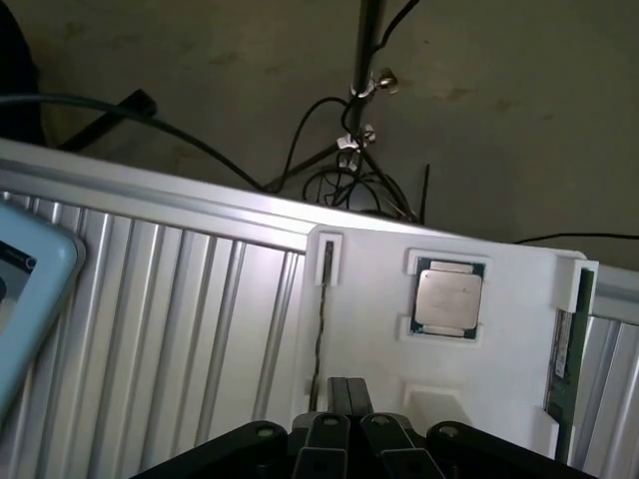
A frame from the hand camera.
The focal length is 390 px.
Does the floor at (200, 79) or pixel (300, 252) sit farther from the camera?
the floor at (200, 79)
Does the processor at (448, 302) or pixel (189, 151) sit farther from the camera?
pixel (189, 151)
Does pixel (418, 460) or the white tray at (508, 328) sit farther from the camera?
the white tray at (508, 328)
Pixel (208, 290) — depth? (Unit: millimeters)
294 mm
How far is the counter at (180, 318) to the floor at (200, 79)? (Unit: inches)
40.3 in
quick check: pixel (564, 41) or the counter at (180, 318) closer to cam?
the counter at (180, 318)
